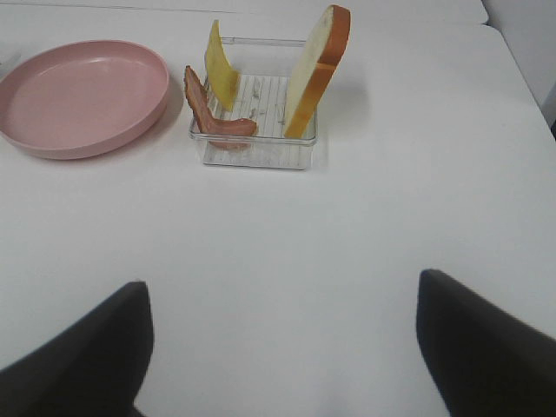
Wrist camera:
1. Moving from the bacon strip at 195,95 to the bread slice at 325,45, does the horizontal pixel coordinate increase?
yes
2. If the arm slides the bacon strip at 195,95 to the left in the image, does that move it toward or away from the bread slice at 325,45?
away from
